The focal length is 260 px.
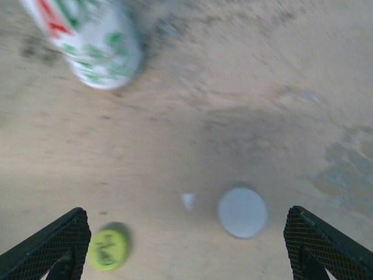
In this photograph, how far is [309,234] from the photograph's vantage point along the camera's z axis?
78mm

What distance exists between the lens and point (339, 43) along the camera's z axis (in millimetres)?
259

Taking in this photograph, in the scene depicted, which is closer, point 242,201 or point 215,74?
point 242,201

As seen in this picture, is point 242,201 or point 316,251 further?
point 242,201

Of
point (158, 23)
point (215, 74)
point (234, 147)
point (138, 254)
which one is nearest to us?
point (138, 254)

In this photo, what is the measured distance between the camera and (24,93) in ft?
0.83

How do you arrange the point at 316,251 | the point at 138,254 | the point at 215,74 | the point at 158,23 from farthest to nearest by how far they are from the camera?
the point at 158,23 → the point at 215,74 → the point at 138,254 → the point at 316,251

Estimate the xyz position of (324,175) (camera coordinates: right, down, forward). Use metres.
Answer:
(0.115, 0.030, 0.215)

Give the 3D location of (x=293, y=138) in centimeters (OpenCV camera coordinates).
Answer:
(9.4, -0.2, 22.7)

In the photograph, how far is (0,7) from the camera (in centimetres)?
29.4

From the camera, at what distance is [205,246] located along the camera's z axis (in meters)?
0.20

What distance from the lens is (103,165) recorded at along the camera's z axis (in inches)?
8.87

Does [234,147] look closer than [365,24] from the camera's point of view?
Yes

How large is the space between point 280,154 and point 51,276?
19.0 centimetres

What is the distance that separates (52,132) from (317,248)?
0.23 metres

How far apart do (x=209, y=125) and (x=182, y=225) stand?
0.09m

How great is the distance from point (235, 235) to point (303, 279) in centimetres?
12.3

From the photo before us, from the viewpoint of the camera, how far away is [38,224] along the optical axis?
21.1 centimetres

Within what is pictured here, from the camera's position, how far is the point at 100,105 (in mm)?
245

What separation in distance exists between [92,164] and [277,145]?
16.3cm

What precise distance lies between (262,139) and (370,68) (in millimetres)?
132

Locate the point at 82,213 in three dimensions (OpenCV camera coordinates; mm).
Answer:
(-37, 26, 92)

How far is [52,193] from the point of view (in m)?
0.22
